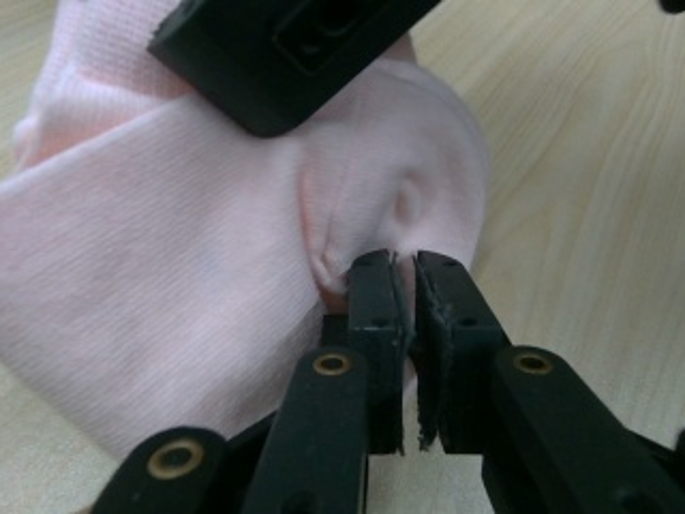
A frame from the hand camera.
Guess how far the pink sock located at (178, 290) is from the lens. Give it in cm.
About 8.5cm.
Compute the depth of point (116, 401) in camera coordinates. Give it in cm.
About 8.1cm.
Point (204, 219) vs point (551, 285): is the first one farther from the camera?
No.
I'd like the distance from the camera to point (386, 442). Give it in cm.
About 7.6cm.
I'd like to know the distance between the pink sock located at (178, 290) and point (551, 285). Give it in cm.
About 10.5cm.
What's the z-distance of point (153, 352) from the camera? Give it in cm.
About 8.3cm.
